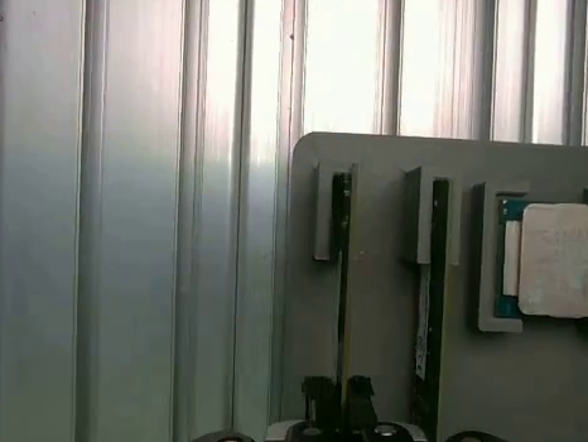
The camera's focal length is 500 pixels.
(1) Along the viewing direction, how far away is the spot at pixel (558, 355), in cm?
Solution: The spot at pixel (558, 355) sits about 19.6 cm away.
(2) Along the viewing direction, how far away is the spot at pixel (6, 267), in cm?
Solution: The spot at pixel (6, 267) sits about 19.9 cm away.
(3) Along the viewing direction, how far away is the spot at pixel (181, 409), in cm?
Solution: The spot at pixel (181, 409) sits about 19.8 cm away.
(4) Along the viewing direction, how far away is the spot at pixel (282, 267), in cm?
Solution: The spot at pixel (282, 267) sits about 20.1 cm away.
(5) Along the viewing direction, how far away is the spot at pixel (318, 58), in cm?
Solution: The spot at pixel (318, 58) sits about 20.5 cm away.
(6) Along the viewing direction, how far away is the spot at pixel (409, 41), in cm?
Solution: The spot at pixel (409, 41) sits about 20.6 cm away.
